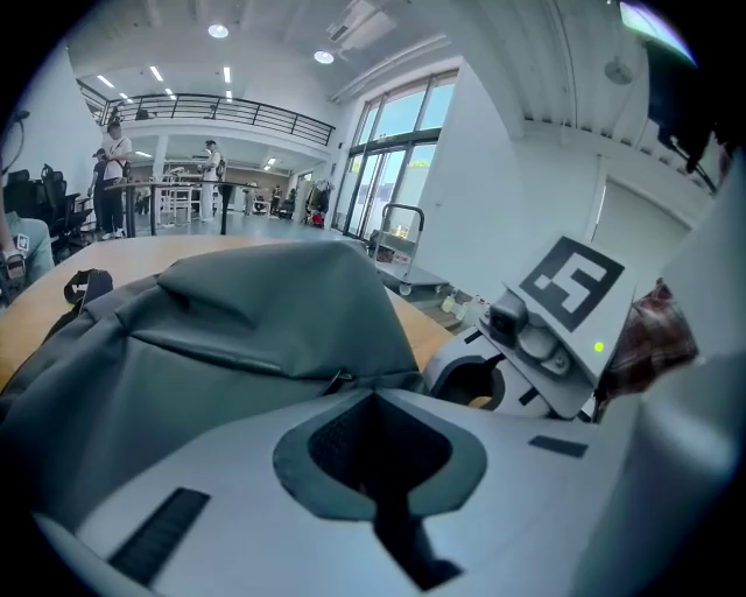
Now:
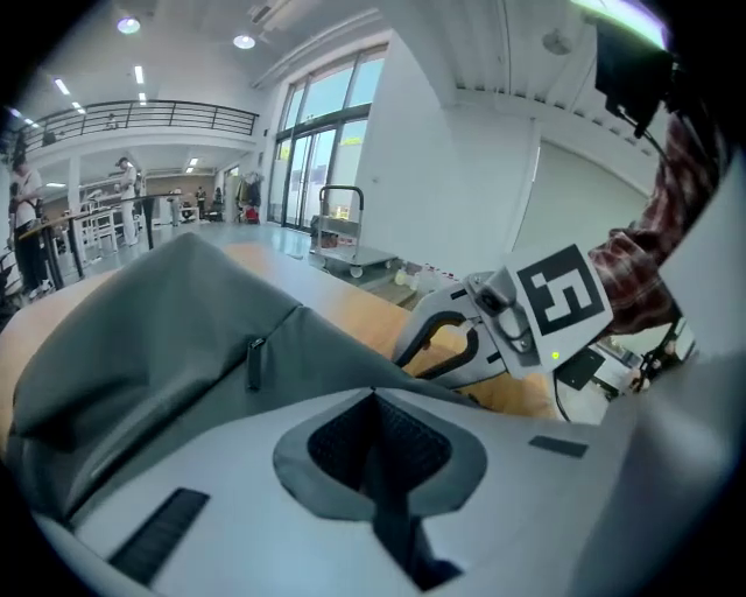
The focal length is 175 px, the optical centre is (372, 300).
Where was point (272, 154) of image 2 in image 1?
[344, 166]
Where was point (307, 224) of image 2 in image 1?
[366, 237]
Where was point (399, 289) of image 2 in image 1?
[445, 316]
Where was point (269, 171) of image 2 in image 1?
[340, 182]
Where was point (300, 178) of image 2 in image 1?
[367, 193]
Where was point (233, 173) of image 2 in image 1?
[307, 178]
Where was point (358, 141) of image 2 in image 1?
[426, 164]
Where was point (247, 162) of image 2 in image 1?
[320, 170]
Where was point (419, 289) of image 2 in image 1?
[464, 320]
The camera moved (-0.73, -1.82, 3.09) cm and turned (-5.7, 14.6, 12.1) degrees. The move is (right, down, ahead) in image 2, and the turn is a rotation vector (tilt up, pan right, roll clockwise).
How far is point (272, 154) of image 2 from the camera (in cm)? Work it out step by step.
Match in image 1: (344, 166)
Lens distortion: too large to triangulate
Estimated depth ~ 366.6 cm
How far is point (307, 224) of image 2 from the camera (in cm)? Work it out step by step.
Match in image 1: (366, 237)
Lens distortion: small
Without the rotation = (366, 237) rotated by (5.7, -14.6, -12.1) degrees = (302, 220)
Shift in x = 302 - 307 = -5 px, too small to triangulate
Estimated depth ~ 386.7 cm
